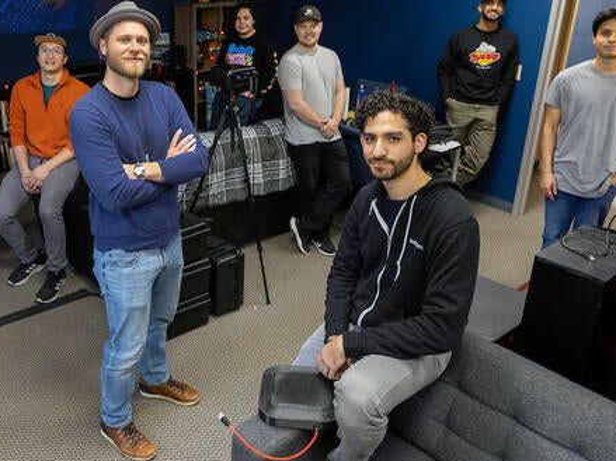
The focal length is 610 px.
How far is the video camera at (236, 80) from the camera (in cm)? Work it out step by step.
Opposite edges: (207, 78), (258, 82)
Physical span: about 27.9 cm
Span in the image = sqrt((258 - 207)^2 + (82 - 78)^2) = 51 px
Depth = focal length * physical span / span in the image = 610 * 27.9 / 51 = 333.7 cm
